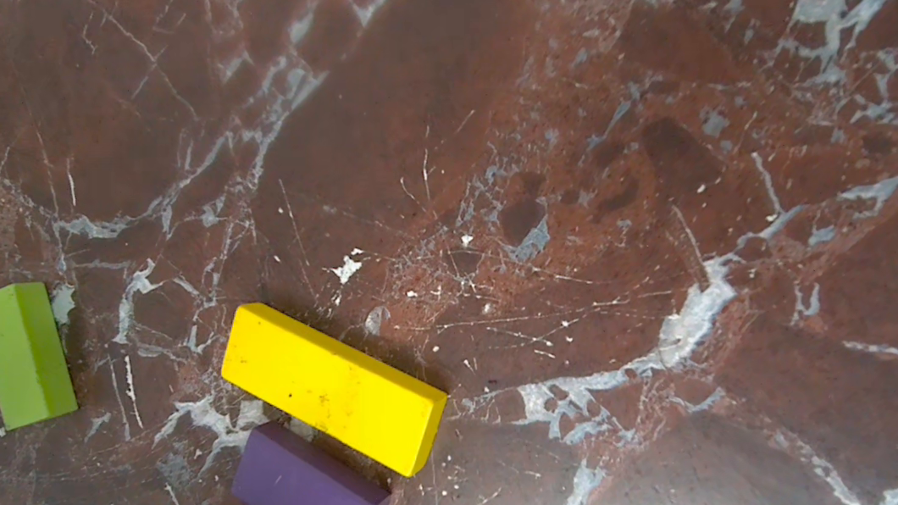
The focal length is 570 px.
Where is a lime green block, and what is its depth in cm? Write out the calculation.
Pixel: (10, 312)
Endpoints: (6, 286), (42, 419)
Apparent size = √((42 - 6)² + (419 - 286)²) = 138 px
Physical size ≈ 6.0 cm
Distance = focal length × physical size / apparent size = 570 × 6.0 / 138 = 24.8 cm
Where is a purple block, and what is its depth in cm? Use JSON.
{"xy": [321, 502], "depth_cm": 22.7}
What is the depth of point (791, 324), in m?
0.19
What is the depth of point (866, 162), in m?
0.18
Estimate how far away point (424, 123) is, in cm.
21.7
